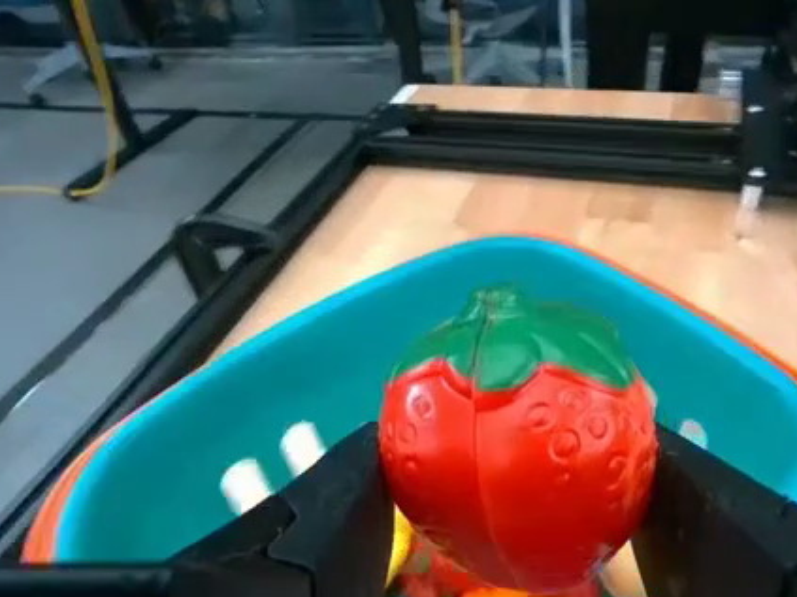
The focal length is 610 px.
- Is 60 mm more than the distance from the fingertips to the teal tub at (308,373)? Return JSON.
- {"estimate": false}
